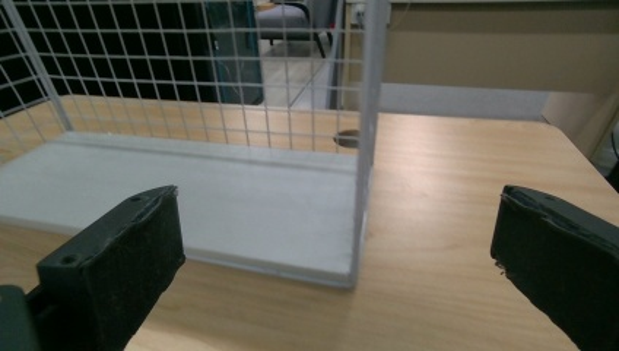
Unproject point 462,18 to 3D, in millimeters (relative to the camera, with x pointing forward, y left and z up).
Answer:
(1288, -630, 647)

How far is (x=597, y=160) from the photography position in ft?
4.837

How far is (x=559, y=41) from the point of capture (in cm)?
124.3

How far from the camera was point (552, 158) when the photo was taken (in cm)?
33.9

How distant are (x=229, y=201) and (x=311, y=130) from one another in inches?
6.88

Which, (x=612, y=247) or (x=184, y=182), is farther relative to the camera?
(x=184, y=182)

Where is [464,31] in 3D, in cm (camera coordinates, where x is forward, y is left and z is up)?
(131.1, -65.3, 60.3)

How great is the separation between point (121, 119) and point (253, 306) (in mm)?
417

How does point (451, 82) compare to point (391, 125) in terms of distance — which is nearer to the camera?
point (391, 125)

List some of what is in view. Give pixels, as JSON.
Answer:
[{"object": "corner post", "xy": [365, 139]}]

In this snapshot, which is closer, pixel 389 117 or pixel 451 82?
pixel 389 117

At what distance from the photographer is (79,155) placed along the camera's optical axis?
1.217ft

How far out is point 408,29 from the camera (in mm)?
1348

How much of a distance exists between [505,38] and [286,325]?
1.515 m

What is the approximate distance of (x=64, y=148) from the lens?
1.277 ft

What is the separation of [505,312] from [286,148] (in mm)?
268

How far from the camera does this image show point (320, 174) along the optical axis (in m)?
0.311

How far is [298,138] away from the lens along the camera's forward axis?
0.407 metres
